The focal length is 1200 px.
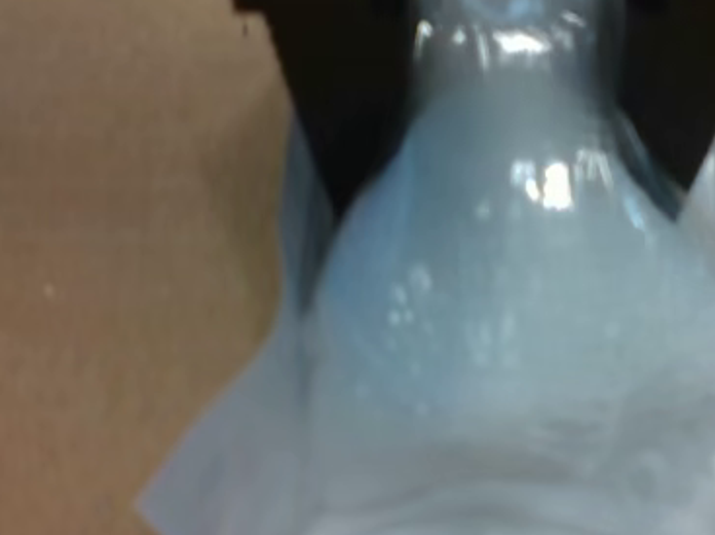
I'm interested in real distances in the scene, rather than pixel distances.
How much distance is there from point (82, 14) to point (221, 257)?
3.4cm

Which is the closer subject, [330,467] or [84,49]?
[330,467]

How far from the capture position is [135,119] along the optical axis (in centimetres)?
13.2

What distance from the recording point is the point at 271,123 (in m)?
0.13

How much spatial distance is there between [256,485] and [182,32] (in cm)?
5.6

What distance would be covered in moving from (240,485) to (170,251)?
2.8 centimetres

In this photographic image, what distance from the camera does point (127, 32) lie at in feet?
0.45

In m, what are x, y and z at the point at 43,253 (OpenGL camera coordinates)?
(-0.031, 0.001, -0.123)

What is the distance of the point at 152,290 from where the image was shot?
0.12 m

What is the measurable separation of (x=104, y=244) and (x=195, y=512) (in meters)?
0.03

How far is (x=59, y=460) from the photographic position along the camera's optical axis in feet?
0.37

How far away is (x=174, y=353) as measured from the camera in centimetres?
11.9

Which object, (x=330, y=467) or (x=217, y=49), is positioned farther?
(x=217, y=49)

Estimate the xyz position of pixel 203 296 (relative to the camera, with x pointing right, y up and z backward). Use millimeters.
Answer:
(-15, -3, -122)

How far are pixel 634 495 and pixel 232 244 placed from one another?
4.8cm

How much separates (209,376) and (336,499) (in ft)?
0.06

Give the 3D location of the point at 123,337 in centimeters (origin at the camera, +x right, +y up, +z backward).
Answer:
(-2.3, -0.7, -11.9)

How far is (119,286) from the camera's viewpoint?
0.12 metres

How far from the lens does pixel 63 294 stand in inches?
4.76

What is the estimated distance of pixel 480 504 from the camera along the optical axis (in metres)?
0.11
